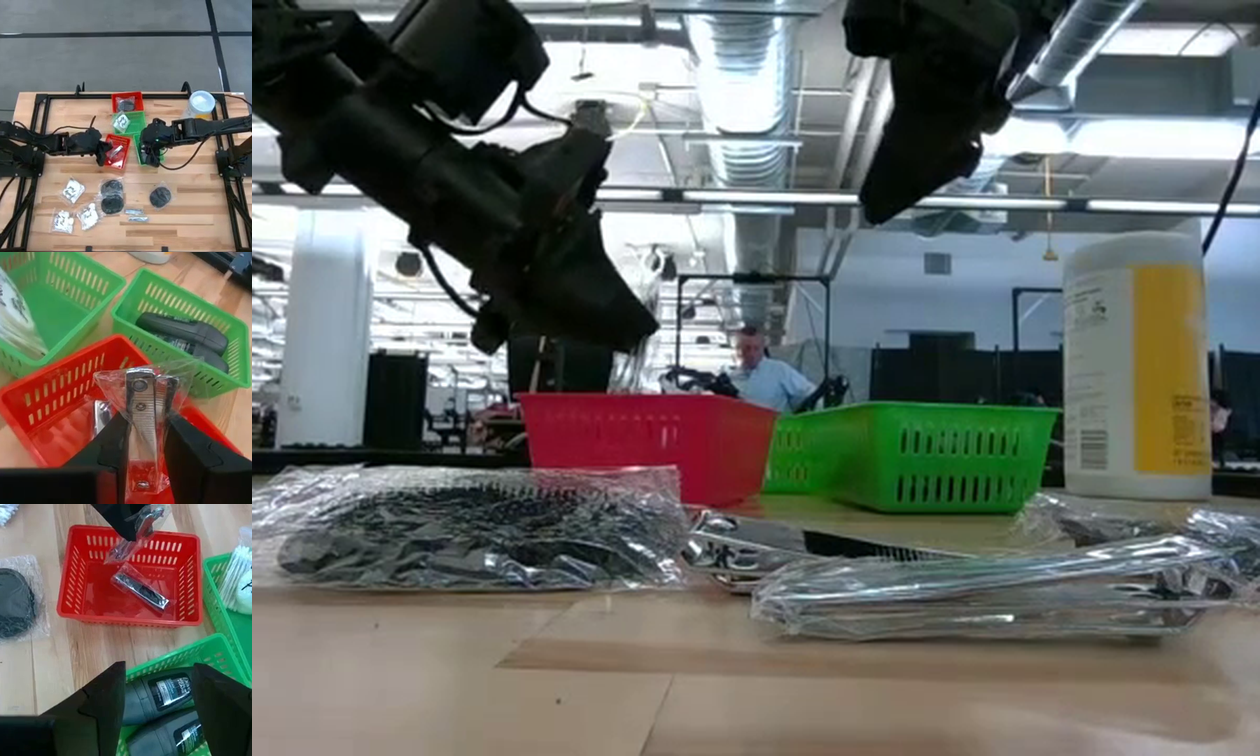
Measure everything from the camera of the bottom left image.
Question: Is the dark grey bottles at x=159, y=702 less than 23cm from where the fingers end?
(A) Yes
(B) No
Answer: (A) Yes

